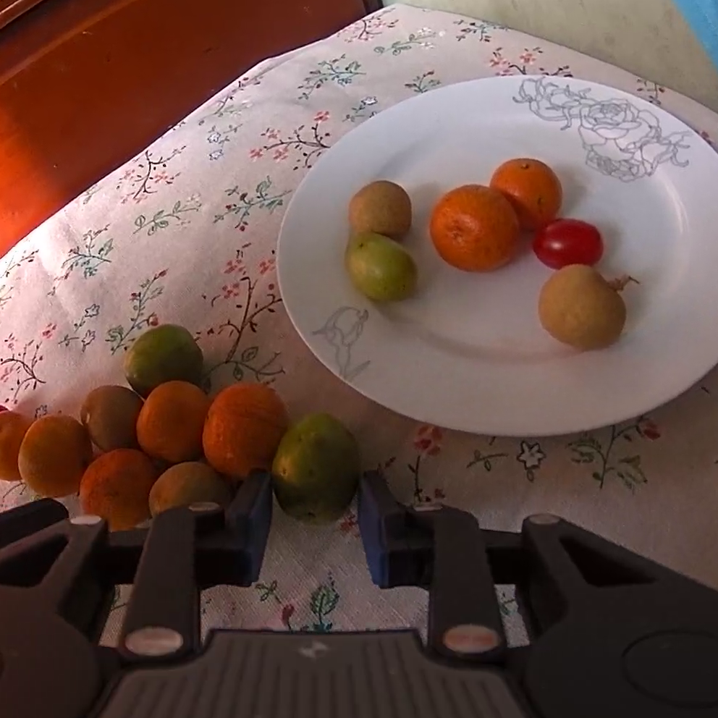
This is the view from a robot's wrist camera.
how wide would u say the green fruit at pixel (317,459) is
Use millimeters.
Approximately 26 millimeters
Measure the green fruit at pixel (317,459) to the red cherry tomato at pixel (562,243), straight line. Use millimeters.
Approximately 114 millimeters
